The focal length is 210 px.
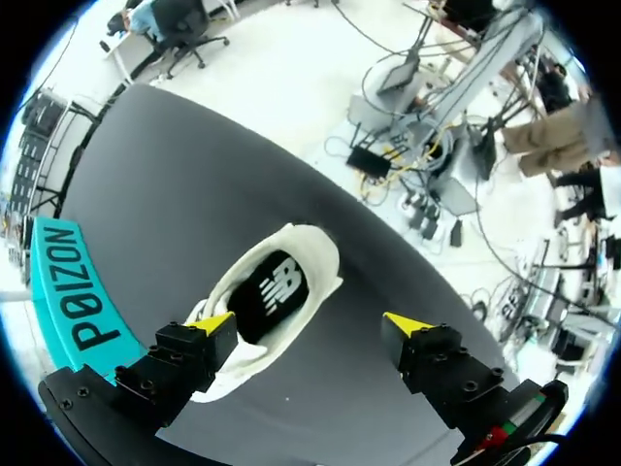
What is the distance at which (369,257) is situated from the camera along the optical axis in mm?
238

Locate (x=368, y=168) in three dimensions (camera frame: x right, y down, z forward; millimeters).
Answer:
(267, -327, 893)

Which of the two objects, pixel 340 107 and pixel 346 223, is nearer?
pixel 346 223

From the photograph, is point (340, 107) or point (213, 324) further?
point (340, 107)

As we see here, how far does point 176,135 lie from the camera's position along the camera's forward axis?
26.1 centimetres

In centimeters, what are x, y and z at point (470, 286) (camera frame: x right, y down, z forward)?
(99.0, 30.2, 96.7)

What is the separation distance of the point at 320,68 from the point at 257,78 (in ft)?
1.507

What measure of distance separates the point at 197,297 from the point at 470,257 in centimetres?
135.4

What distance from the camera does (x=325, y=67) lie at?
1102 mm

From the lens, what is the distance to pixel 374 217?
24.2 centimetres

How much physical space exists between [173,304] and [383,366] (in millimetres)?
309

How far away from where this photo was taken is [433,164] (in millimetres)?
822

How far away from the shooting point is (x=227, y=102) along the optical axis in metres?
1.094

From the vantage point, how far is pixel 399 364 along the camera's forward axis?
0.078 metres

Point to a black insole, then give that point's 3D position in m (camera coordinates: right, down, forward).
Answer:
(269, 296), at (-0.041, 0.058, 0.196)

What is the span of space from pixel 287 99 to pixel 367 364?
136.0cm

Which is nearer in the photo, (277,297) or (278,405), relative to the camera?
(277,297)

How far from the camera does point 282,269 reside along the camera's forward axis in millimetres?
197
